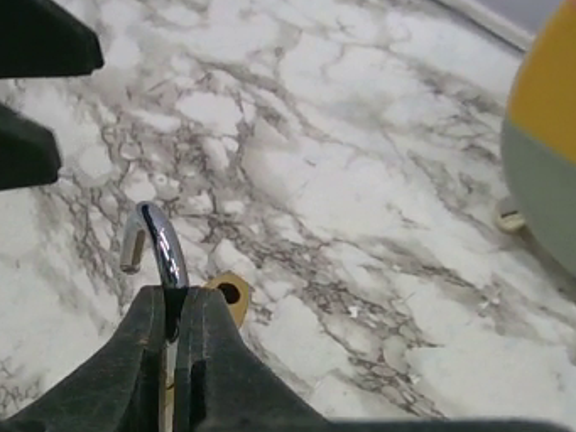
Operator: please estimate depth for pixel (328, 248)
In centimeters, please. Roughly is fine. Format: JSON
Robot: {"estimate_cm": 46}
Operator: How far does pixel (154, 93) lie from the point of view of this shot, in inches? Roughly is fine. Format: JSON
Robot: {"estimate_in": 21}
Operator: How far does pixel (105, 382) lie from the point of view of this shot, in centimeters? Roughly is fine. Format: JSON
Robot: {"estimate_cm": 9}
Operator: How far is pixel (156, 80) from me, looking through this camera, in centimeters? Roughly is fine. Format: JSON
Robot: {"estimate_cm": 54}
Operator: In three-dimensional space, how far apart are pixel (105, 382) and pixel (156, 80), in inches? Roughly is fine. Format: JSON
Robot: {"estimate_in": 19}
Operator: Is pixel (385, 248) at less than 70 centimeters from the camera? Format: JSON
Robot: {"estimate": true}
